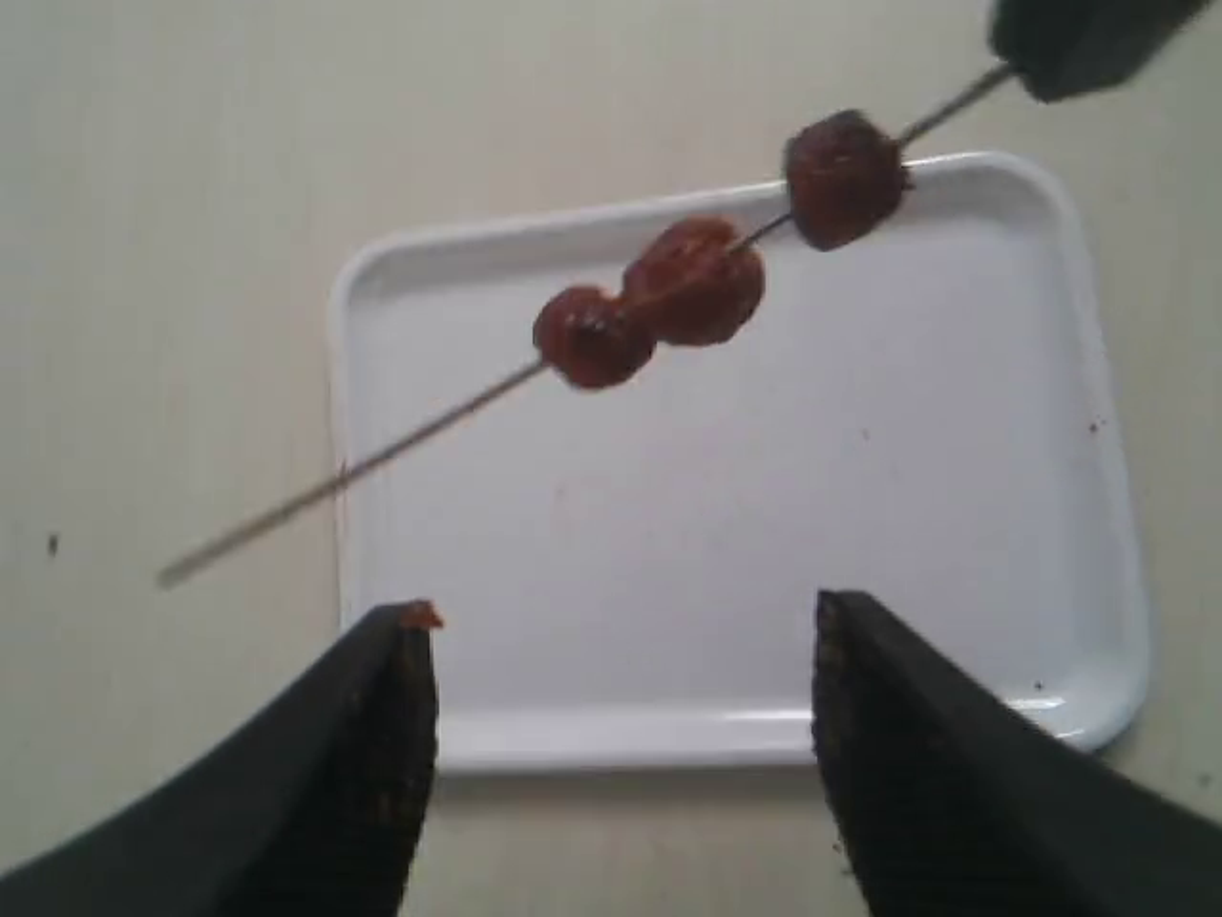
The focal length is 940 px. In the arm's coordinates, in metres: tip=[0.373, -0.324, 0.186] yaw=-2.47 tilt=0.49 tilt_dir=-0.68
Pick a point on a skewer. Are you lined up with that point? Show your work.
Skewer: pixel (243, 533)
Going straight down, the gripper lands at: (678, 578)
Error right in the picture ≈ -0.157 m
Error up in the picture ≈ 0.014 m
Picture right, in the arm's axes = (cos(yaw), sin(yaw)) = (cos(-2.47), sin(-2.47)) = (-0.783, -0.622)
Picture up, in the arm's axes = (-sin(yaw), cos(yaw)) = (0.622, -0.783)
Move = error right · picture right + error up · picture up = -0.157 · (-0.783, -0.622) + 0.014 · (0.622, -0.783) = (0.132, 0.087) m
Goal = tip + move = (0.373, -0.324) + (0.132, 0.087) = (0.505, -0.237) m
Length of the move = √(0.132² + 0.087²) = 0.158 m
Lined up (within 0.02 m)? 0.158 ≥ 0.02, so no
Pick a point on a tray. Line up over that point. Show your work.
Tray: pixel (902, 438)
Going straight down, the gripper lands at: (678, 578)
Error right in the picture ≈ 0.074 m
Error up in the picture ≈ 0.047 m
Picture right, in the arm's axes = (cos(yaw), sin(yaw)) = (cos(-2.47), sin(-2.47)) = (-0.783, -0.622)
Picture up, in the arm's axes = (-sin(yaw), cos(yaw)) = (0.622, -0.783)
Move = error right · picture right + error up · picture up = 0.074 · (-0.783, -0.622) + 0.047 · (0.622, -0.783) = (-0.029, -0.083) m
Goal = tip + move = (0.373, -0.324) + (-0.029, -0.083) = (0.344, -0.407) m
Length of the move = √((-0.029)² + (-0.083)²) = 0.088 m
Lined up already (within 0.02 m)? 0.088 ≥ 0.02, so no
